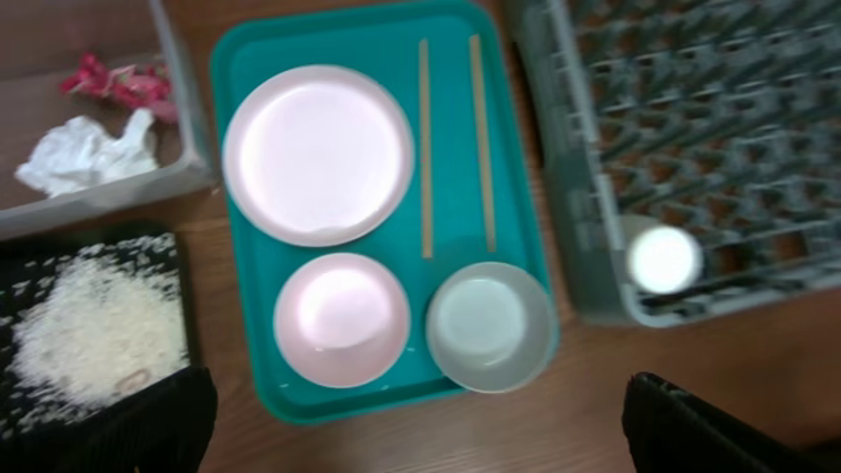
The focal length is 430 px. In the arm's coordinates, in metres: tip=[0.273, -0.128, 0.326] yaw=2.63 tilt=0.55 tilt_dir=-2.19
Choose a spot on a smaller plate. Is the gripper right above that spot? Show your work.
Smaller plate: at (343, 302)
Spot straight below the gripper: (398, 305)
Gap right in the picture ≈ -0.053 m
Gap up in the picture ≈ 0.001 m
Picture right, in the arm's axes = (cos(yaw), sin(yaw)) = (cos(2.63), sin(2.63)) = (-0.872, 0.490)
Picture up, in the arm's axes = (-sin(yaw), cos(yaw)) = (-0.490, -0.872)
Move = gap right * picture right + gap up * picture up = -0.053 * (-0.872, 0.490) + 0.001 * (-0.490, -0.872) = (0.046, -0.027) m
Target = tip + move = (0.273, -0.128) + (0.046, -0.027) = (0.319, -0.155) m
Length of the move = sqrt(0.046^2 + (-0.027)^2) = 0.053 m
Lined up (within 0.02 m)? 0.053 >= 0.02, so no
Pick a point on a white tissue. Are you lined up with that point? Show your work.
White tissue: at (80, 159)
Spot straight below the gripper: (398, 305)
Gap right in the picture ≈ -0.292 m
Gap up in the picture ≈ 0.130 m
Picture right, in the arm's axes = (cos(yaw), sin(yaw)) = (cos(2.63), sin(2.63)) = (-0.872, 0.490)
Picture up, in the arm's axes = (-sin(yaw), cos(yaw)) = (-0.490, -0.872)
Move = gap right * picture right + gap up * picture up = -0.292 * (-0.872, 0.490) + 0.130 * (-0.490, -0.872) = (0.191, -0.256) m
Target = tip + move = (0.273, -0.128) + (0.191, -0.256) = (0.464, -0.384) m
Length of the move = sqrt(0.191^2 + (-0.256)^2) = 0.319 m
Lined up (within 0.02 m)? 0.319 >= 0.02, so no
